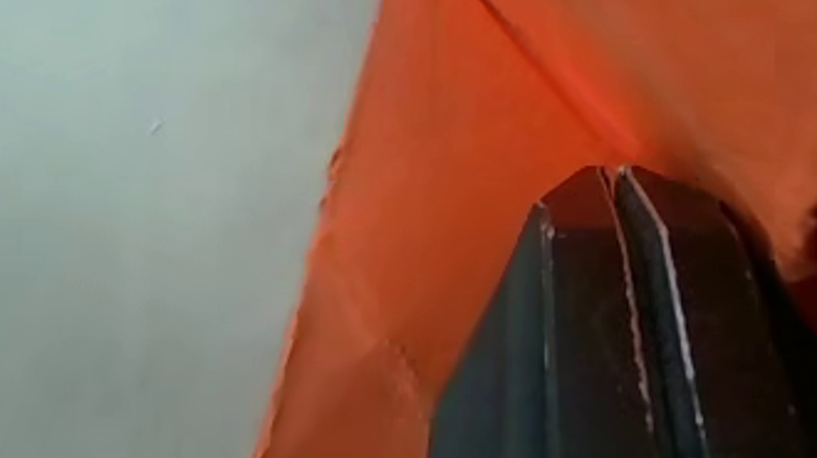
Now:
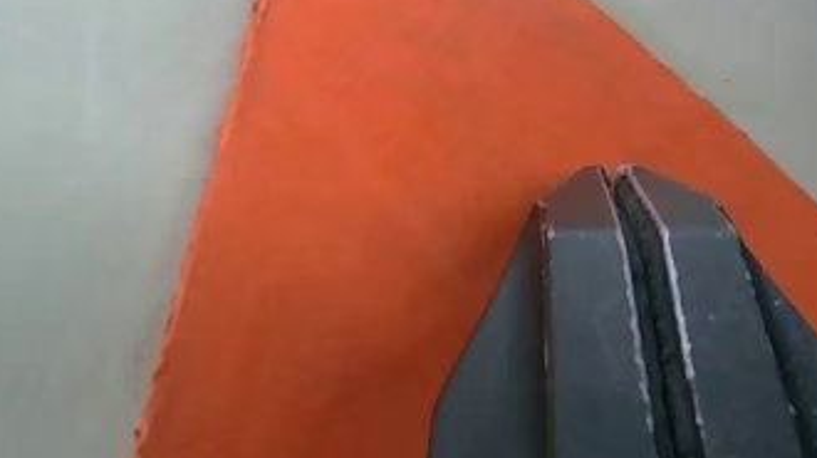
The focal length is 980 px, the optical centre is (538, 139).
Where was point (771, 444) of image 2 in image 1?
on the gripper
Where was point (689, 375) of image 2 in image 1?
on the gripper
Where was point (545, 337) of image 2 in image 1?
on the gripper
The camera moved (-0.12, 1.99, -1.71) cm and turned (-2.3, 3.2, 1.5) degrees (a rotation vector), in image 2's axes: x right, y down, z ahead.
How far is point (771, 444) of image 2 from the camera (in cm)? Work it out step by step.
In image 1: it moves with the camera, so can't triangulate
Estimated depth ≈ 6.0 cm
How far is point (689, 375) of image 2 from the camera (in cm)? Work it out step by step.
In image 1: it moves with the camera, so can't triangulate
Estimated depth ≈ 6.4 cm
